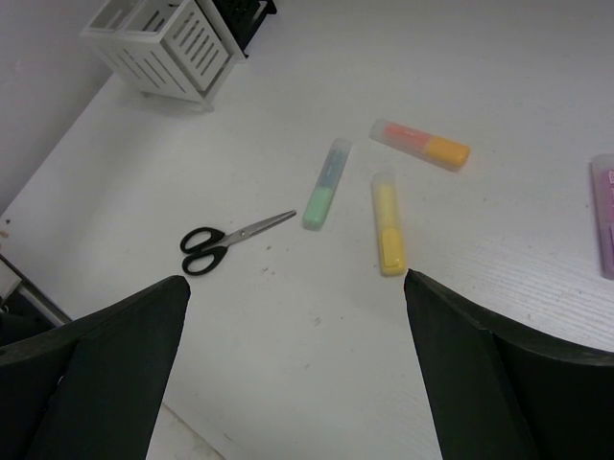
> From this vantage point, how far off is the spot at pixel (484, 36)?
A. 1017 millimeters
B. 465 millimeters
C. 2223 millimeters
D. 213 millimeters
B. 465 millimeters
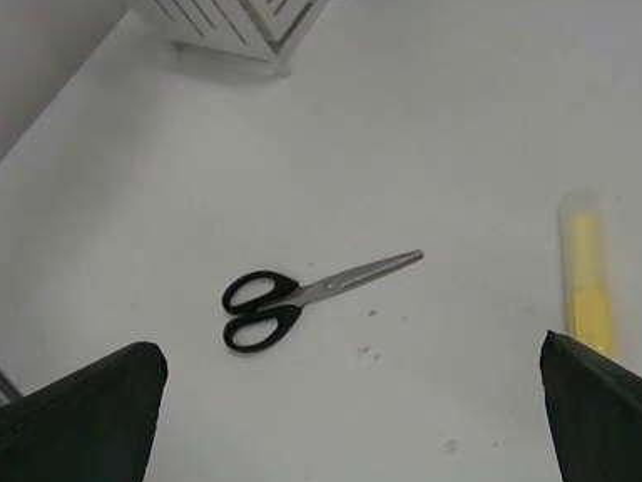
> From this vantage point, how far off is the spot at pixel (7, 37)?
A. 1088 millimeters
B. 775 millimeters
B. 775 millimeters
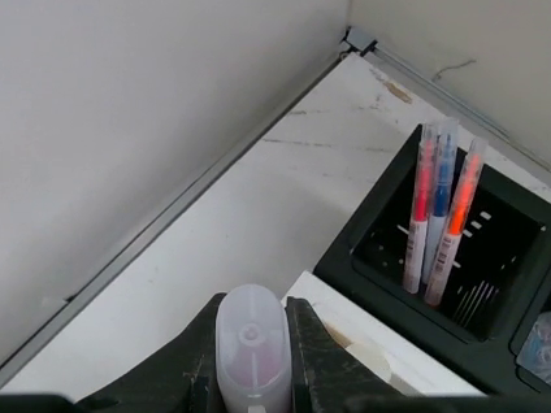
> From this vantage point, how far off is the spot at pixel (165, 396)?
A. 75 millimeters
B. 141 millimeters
A. 75 millimeters
